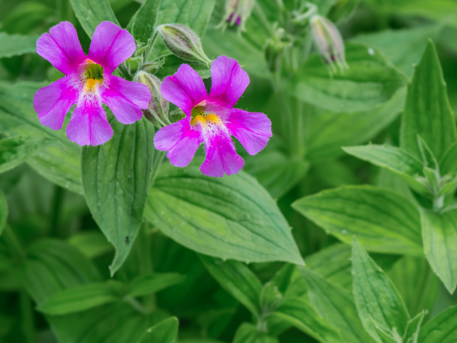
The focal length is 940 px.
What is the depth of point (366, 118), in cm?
35.4
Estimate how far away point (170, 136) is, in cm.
25.1
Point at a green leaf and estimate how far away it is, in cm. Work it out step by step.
Position in the image: (220, 216)
Opposite edges: (150, 189), (296, 247)
Size in the image = sqrt((296 - 150)**2 + (247 - 189)**2) = 157 px
Physical size ~ 5.0 cm
Distance from the camera = focal length * physical size / size in the image = 940 * 5.0 / 157 = 29.9 cm
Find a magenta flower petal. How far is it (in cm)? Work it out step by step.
Position in the image: (55, 102)
Opposite edges: (42, 124), (69, 78)
Size in the image = sqrt((69 - 42)**2 + (124 - 78)**2) = 53 px
Physical size ~ 1.5 cm
Distance from the camera = focal length * physical size / size in the image = 940 * 1.5 / 53 = 26.6 cm
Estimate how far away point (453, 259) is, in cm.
28.8
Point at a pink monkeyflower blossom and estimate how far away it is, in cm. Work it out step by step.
Position in the image: (89, 82)
Opposite edges: (70, 22), (96, 144)
Size in the image = sqrt((96 - 70)**2 + (144 - 22)**2) = 125 px
Physical size ~ 3.4 cm
Distance from the camera = focal length * physical size / size in the image = 940 * 3.4 / 125 = 25.6 cm
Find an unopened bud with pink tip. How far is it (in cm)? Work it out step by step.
Position in the image: (329, 42)
Opposite edges: (315, 15), (342, 70)
Size in the image = sqrt((342 - 315)**2 + (70 - 15)**2) = 61 px
Physical size ~ 2.1 cm
Distance from the camera = focal length * physical size / size in the image = 940 * 2.1 / 61 = 32.4 cm
